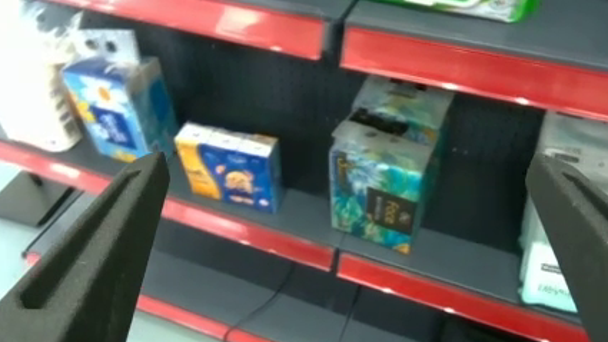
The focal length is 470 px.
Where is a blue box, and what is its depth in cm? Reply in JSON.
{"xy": [120, 95], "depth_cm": 72.9}
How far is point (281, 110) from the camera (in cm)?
94.8
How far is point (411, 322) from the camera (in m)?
1.014
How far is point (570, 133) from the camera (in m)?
0.715
